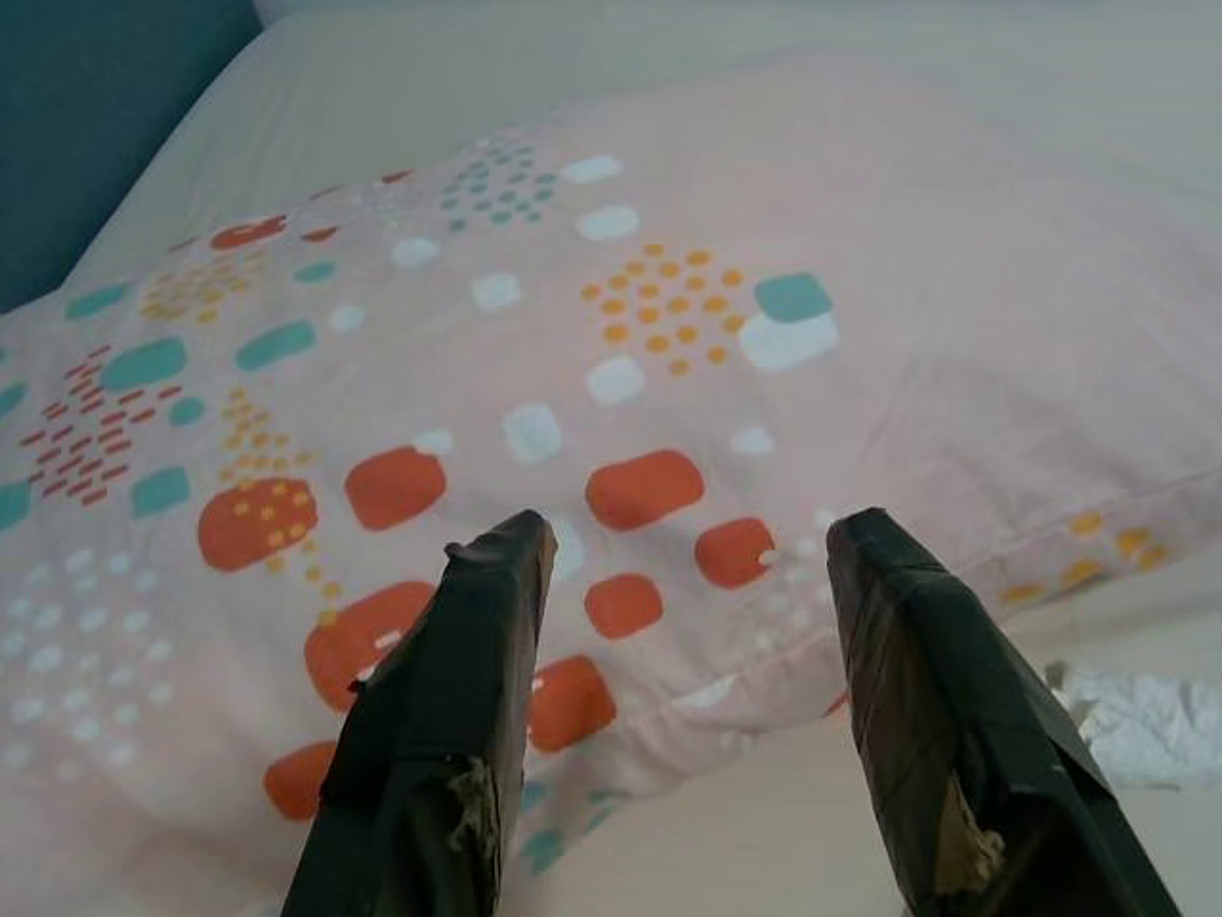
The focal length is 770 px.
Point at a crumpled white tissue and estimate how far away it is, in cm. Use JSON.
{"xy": [1131, 713], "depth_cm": 30.5}
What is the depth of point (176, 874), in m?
0.21
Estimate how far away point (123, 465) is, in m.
0.24
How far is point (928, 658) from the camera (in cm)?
7.2
